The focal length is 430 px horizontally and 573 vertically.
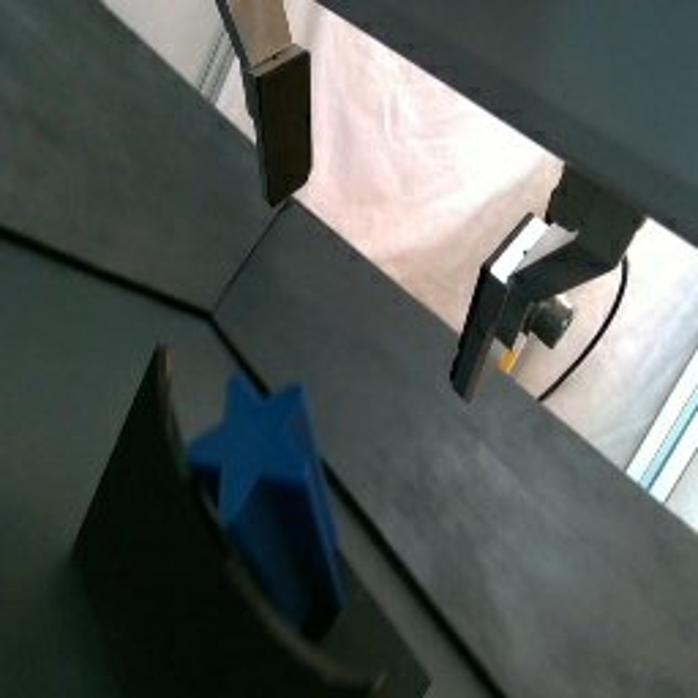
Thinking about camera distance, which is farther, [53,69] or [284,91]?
[53,69]

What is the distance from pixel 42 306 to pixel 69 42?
0.21 metres

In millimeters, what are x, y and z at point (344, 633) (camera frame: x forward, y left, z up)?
(202, -2, -101)

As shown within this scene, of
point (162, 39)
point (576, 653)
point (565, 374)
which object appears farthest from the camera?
point (162, 39)

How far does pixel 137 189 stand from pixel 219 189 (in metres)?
0.12

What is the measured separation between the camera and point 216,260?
20.08 inches

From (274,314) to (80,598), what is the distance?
347 millimetres

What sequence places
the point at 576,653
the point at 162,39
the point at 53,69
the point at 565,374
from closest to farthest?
the point at 576,653, the point at 53,69, the point at 565,374, the point at 162,39

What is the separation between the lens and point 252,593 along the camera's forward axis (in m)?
0.13

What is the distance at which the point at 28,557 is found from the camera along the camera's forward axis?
160 millimetres

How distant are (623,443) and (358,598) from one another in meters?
0.40

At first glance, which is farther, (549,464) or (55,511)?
(549,464)

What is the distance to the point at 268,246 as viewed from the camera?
0.57 m

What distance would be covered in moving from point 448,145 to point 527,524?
422mm

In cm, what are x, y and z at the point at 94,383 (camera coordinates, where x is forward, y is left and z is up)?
(26.9, 15.6, -1.5)

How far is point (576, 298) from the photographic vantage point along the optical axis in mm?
517

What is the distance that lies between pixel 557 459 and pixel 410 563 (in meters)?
0.16

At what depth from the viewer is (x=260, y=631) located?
0.394ft

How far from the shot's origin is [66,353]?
27.4 centimetres

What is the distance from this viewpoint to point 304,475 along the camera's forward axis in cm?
13.3

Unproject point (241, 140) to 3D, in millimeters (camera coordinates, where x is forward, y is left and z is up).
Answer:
(570, 133, 213)

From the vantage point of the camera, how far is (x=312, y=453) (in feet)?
0.55

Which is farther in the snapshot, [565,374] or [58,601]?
[565,374]
